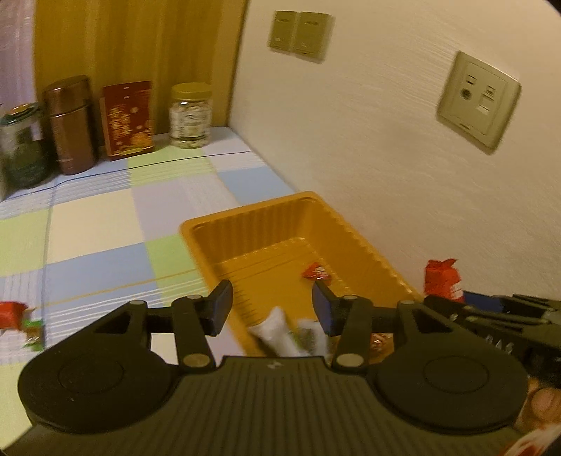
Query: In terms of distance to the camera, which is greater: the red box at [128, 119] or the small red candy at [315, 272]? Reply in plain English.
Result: The red box sits farther back.
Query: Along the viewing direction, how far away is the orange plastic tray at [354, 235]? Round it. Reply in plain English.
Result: The camera is 0.34 m from the orange plastic tray at [354, 235].
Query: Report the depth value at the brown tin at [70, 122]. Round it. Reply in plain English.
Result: I'd estimate 0.37 m.
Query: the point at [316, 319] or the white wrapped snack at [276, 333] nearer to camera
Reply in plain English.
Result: The closer one is the white wrapped snack at [276, 333].
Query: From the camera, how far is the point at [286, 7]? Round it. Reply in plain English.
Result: 0.38 m, roughly.
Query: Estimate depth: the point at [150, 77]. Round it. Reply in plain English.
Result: Maybe 0.49 m.
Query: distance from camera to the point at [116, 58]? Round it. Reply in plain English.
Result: Its depth is about 0.41 m.
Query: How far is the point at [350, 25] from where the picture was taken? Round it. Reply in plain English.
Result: 0.30 m.
